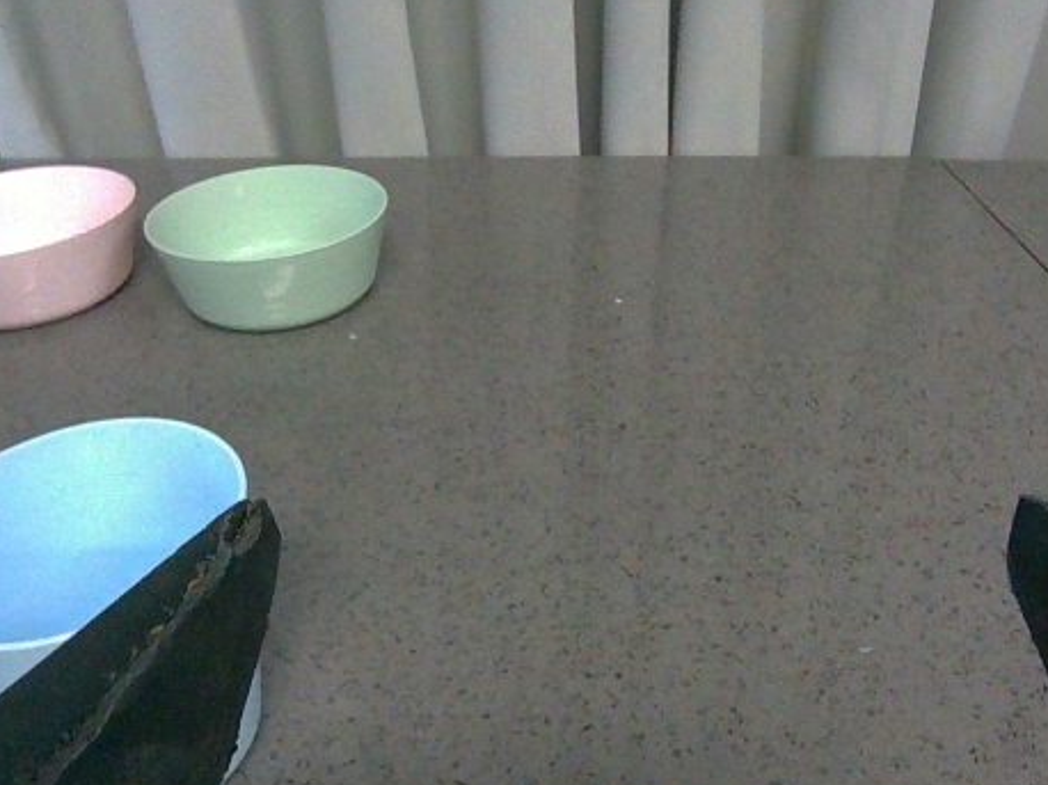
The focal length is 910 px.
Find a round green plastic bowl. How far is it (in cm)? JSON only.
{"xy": [312, 255], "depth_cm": 40.6}
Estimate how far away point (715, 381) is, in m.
0.392
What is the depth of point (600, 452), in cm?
35.0
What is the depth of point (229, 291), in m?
0.407
